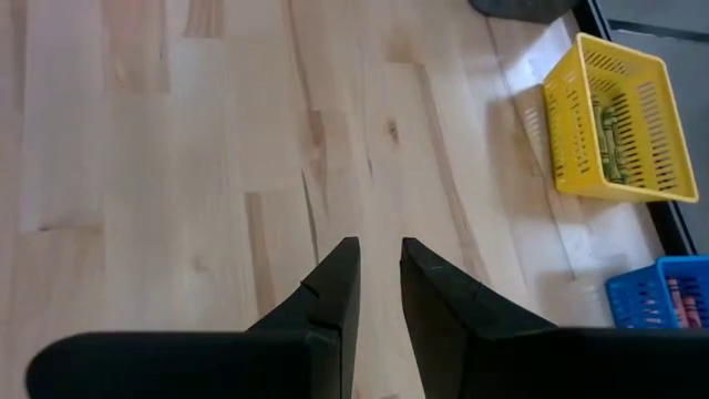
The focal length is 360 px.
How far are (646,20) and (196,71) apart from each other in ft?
8.942

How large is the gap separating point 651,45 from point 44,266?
274.7 cm

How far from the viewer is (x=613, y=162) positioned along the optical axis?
14.43 inches

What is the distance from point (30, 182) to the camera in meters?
0.219

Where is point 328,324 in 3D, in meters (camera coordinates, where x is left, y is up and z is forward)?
(0.004, -0.021, 0.060)

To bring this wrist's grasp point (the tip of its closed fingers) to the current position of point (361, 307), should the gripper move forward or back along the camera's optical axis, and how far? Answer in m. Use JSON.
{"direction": "forward", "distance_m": 0.150}

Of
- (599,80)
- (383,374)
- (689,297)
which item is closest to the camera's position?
(383,374)

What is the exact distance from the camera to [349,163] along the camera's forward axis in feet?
0.945

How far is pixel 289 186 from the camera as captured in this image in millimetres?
268

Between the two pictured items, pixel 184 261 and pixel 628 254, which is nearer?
pixel 184 261

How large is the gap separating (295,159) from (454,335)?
0.224m

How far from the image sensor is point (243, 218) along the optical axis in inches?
9.90

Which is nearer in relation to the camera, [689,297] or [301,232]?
[301,232]

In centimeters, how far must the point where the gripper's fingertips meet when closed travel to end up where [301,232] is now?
15.9

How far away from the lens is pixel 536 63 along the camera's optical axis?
0.388m

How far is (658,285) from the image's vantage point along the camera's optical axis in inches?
11.04

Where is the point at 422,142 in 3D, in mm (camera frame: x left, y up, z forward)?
(-61, 48, 314)

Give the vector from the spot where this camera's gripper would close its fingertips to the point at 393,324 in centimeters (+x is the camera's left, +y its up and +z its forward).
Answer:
(-2.0, -7.4, 15.3)

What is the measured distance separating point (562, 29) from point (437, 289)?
465 millimetres

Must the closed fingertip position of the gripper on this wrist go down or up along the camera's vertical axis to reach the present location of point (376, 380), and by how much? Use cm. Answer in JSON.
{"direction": "down", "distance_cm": 10.8}

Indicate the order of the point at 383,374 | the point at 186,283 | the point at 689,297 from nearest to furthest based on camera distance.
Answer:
the point at 186,283
the point at 383,374
the point at 689,297

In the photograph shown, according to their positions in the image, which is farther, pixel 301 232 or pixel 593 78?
pixel 593 78

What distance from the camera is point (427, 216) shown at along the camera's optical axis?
11.62 inches

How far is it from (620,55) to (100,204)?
46.4 centimetres

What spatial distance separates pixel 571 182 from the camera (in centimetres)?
32.3

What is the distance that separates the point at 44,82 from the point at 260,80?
0.463ft

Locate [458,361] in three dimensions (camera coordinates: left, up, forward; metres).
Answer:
(-0.020, -0.030, 0.066)
